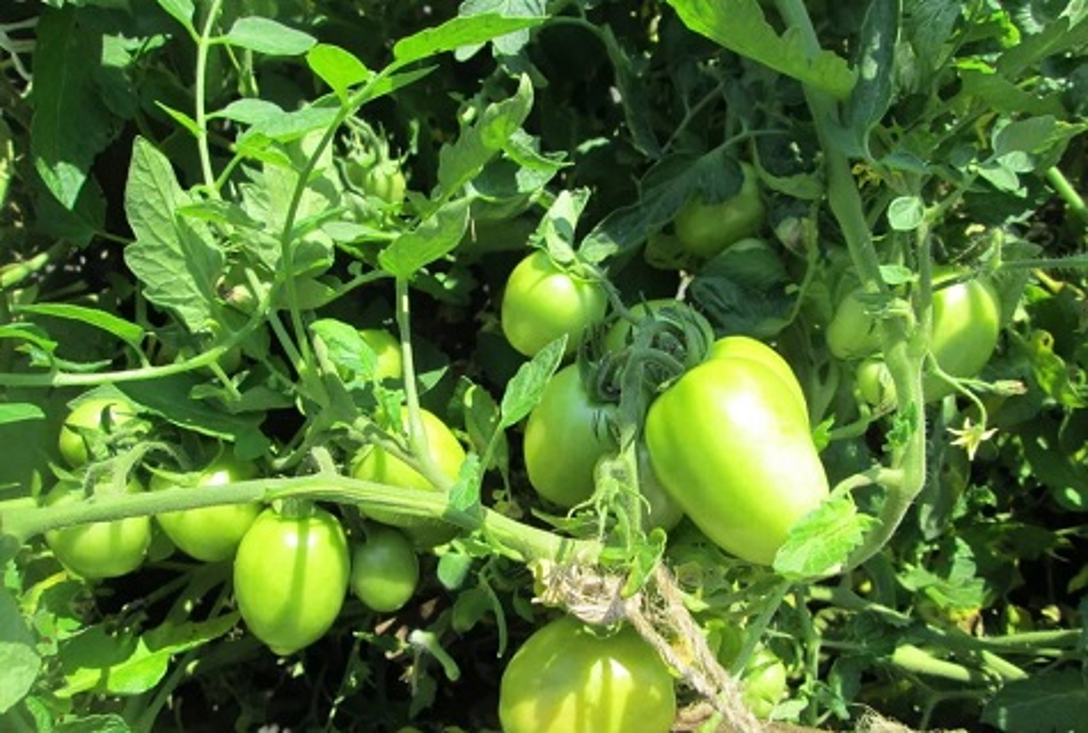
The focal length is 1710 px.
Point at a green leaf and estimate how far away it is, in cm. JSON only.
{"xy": [67, 104], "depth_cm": 71.6}
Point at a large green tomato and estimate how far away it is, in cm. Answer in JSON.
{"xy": [736, 454], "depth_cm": 60.2}
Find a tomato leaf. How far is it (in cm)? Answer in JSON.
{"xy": [823, 541], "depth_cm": 57.7}
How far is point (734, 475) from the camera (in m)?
0.603
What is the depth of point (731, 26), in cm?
60.0
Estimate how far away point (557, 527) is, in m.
0.643
